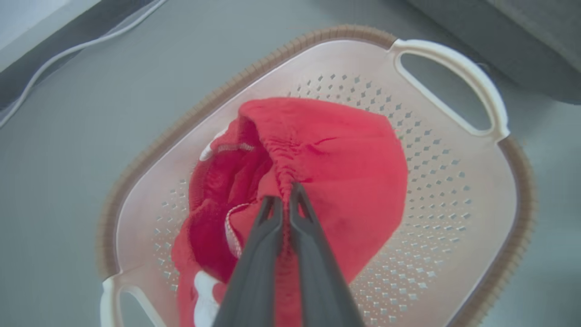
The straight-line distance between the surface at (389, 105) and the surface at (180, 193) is 22.3cm.
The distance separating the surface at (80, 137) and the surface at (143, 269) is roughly 28.2cm.
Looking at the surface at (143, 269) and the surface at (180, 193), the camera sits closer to the surface at (143, 269).
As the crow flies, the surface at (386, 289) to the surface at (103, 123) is 44.4cm.
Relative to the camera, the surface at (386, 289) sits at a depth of 19.0cm.
